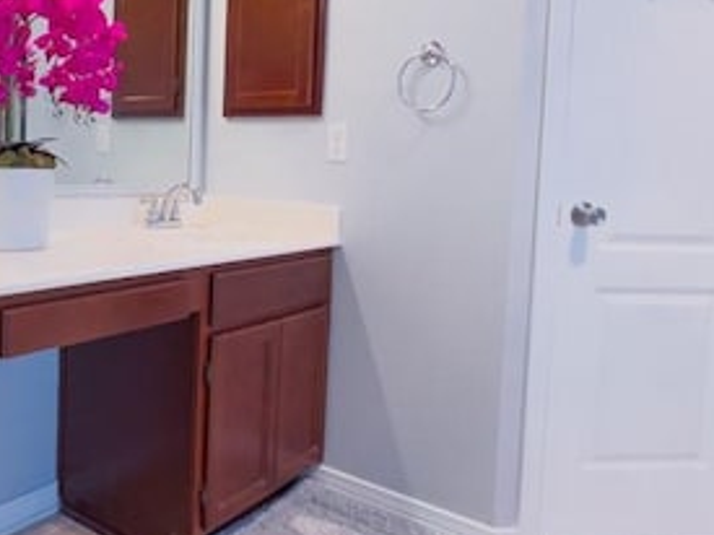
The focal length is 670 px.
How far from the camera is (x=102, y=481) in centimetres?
186

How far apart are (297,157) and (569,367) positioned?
38.8 inches

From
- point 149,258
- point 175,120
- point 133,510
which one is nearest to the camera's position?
point 149,258

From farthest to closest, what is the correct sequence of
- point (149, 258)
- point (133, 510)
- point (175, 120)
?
1. point (175, 120)
2. point (133, 510)
3. point (149, 258)

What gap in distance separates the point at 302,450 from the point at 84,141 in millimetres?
1152

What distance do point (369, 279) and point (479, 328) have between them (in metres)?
0.34

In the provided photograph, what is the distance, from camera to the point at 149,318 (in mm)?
1469

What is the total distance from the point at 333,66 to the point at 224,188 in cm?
57

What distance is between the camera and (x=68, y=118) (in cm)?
180

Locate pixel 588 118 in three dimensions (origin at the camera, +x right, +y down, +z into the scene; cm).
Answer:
(58, -41, 192)

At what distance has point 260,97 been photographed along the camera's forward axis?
2155 millimetres

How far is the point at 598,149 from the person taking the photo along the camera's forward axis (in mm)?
1940

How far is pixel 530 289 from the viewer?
1.94m

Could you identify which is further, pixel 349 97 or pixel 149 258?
pixel 349 97

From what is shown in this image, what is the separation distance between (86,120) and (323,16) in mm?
794

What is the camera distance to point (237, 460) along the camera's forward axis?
183 cm

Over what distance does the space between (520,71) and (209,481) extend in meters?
1.32

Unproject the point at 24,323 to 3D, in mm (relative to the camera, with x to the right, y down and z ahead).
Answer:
(-625, 104, 1175)

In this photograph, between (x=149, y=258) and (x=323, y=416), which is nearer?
(x=149, y=258)

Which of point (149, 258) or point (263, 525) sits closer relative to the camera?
point (149, 258)

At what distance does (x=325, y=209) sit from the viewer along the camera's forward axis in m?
2.13

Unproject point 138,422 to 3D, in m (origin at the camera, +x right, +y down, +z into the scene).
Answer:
(-0.59, 0.41, 1.76)

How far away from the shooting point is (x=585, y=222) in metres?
1.96
